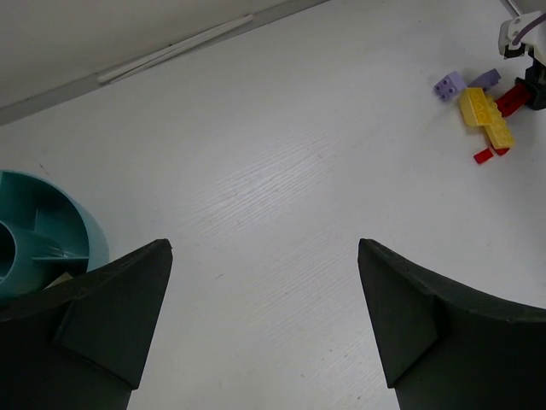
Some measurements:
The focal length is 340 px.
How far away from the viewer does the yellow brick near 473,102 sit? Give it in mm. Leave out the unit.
508
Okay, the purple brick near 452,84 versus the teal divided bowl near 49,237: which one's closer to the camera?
teal divided bowl
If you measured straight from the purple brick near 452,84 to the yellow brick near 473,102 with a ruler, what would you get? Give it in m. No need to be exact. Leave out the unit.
0.04
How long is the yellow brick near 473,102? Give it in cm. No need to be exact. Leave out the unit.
6
